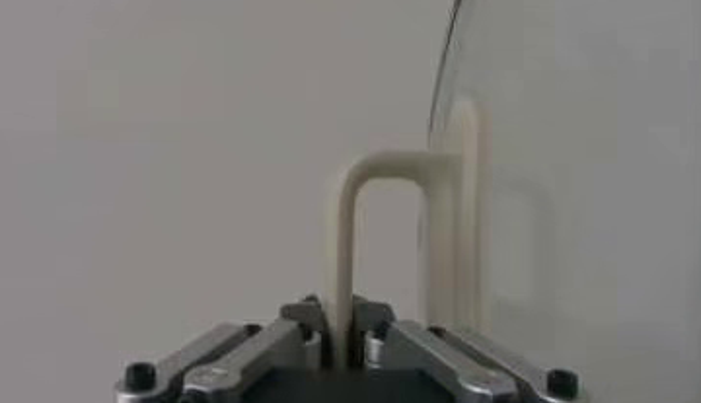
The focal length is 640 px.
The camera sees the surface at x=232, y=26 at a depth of 51.9 cm.
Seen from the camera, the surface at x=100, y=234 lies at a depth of 55.8 cm.
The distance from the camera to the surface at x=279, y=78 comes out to 52.9 cm.
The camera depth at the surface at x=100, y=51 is 52.4 cm.
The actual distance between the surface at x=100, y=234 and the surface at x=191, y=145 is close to 11.7 cm.
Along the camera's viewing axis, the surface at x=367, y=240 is 56.2 cm out.
